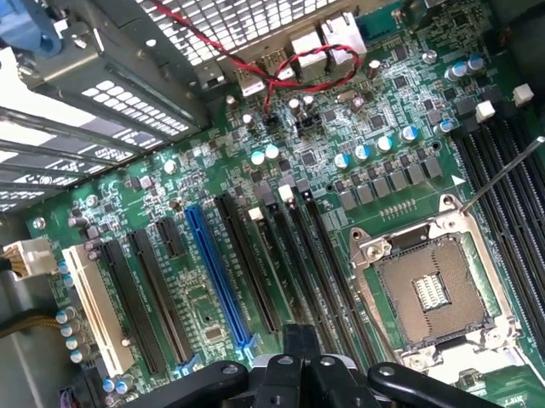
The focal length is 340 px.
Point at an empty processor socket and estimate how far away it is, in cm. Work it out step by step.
Pixel: (429, 294)
Edges: (415, 247), (448, 338)
Size in pixels = √((448 − 415)² + (338 − 247)²) = 97 px
Real size ≈ 5.7 cm
Depth = focal length × real size / size in pixels = 340 × 5.7 / 97 = 20.0 cm
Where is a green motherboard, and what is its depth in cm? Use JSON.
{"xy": [341, 161], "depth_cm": 19.5}
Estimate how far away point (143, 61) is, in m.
0.136
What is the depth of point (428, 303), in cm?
19.9
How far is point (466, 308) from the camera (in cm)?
19.6
